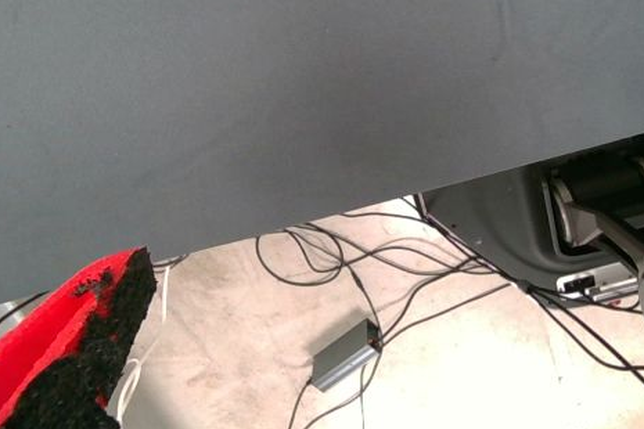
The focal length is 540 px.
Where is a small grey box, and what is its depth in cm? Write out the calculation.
Location: (345, 354)
Endpoints: (333, 340), (354, 370)
Size in pixels = sqrt((354 - 333)^2 + (370 - 340)^2) = 37 px
Real size: about 10.9 cm
Depth = focal length * real size / size in pixels = 540 * 10.9 / 37 = 159.1 cm
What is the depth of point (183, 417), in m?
1.818
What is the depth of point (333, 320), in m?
1.644
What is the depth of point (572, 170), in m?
0.998
